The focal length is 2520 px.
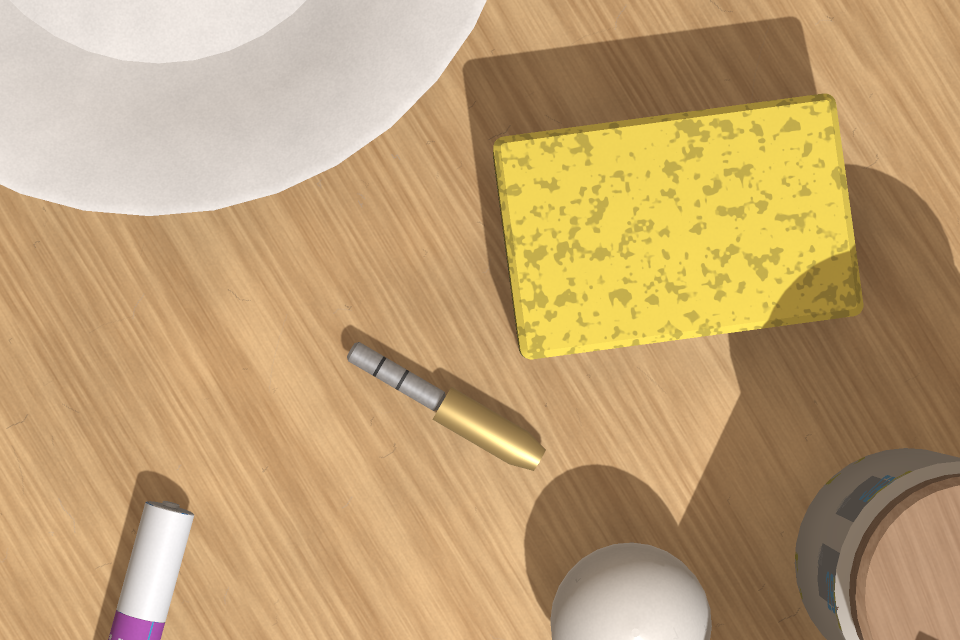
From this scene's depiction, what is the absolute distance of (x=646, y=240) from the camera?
0.690 metres

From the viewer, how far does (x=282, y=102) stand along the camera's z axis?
70.9cm

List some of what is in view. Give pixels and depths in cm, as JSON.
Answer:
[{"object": "battery", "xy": [152, 572], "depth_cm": 70.7}]

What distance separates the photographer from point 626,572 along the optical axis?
0.683 meters

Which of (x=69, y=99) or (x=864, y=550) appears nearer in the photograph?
(x=864, y=550)

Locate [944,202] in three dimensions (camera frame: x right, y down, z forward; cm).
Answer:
(13.3, -3.4, 72.2)

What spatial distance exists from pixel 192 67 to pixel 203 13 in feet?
0.052

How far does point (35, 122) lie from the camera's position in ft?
2.319

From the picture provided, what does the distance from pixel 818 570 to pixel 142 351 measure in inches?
7.97

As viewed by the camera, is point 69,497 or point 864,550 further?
point 69,497

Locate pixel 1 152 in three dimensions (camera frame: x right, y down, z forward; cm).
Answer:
(-13.3, -4.7, 70.0)

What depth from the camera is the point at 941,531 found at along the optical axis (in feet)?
2.013

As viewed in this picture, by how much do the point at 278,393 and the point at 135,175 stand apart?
0.245 ft

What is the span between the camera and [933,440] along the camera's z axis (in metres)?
0.721

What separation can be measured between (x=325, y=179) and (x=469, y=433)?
0.275 ft

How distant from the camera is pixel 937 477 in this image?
0.626m

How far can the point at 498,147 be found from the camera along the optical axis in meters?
0.691
